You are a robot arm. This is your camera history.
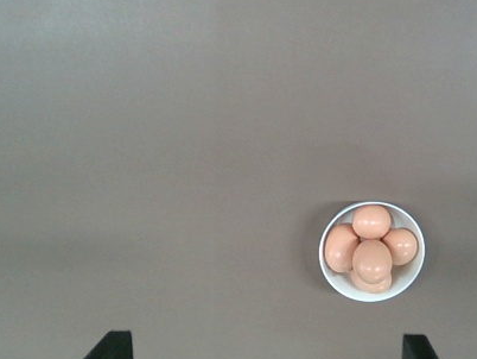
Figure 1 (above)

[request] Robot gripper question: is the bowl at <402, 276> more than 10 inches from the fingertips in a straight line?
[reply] Yes.
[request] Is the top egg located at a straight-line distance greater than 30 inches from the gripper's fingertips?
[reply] No.
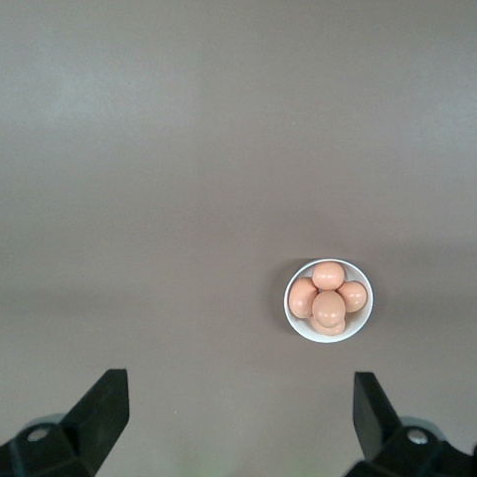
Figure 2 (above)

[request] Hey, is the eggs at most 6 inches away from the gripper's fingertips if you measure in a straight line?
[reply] No.
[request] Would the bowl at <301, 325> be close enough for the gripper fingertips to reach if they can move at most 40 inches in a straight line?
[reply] Yes.
